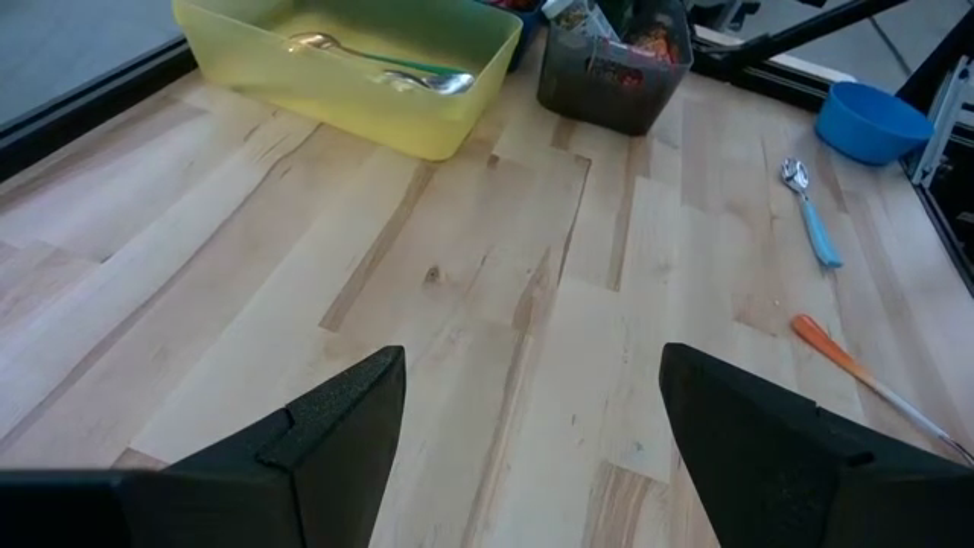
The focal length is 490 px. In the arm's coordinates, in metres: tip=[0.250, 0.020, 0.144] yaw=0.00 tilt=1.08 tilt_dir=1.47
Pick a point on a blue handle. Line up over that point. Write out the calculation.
Blue handle: pixel (827, 253)
Going straight down, the gripper lands at: (448, 543)
Error right in the image ≈ 0.314 m
Error up in the image ≈ 0.237 m
Image right, in the arm's axes = (cos(yaw), sin(yaw)) = (cos(0.00), sin(0.00)) = (1.000, 0.000)
Image up, in the arm's axes = (-sin(yaw), cos(yaw)) = (0.000, 1.000)
Move = error right × image right + error up × image up = 0.314 × (1.000, 0.000) + 0.237 × (0.000, 1.000) = (0.314, 0.237) m
New position = tip + move = (0.250, 0.020) + (0.314, 0.237) = (0.564, 0.257) m
Distance to move = √(0.314² + 0.237²) = 0.393 m
Already lined up (within 0.02 m)? 0.393 ≥ 0.02, so no
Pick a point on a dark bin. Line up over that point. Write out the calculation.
Dark bin: pixel (589, 98)
Going straight down, the gripper lands at: (448, 543)
Error right in the image ≈ 0.113 m
Error up in the image ≈ 0.394 m
Image right, in the arm's axes = (cos(yaw), sin(yaw)) = (cos(0.00), sin(0.00)) = (1.000, 0.000)
Image up, in the arm's axes = (-sin(yaw), cos(yaw)) = (0.000, 1.000)
Move = error right × image right + error up × image up = 0.113 × (1.000, 0.000) + 0.394 × (0.000, 1.000) = (0.113, 0.394) m
New position = tip + move = (0.250, 0.020) + (0.113, 0.394) = (0.363, 0.414) m
Distance to move = √(0.113² + 0.394²) = 0.410 m
Already lined up (within 0.02 m)? 0.410 ≥ 0.02, so no
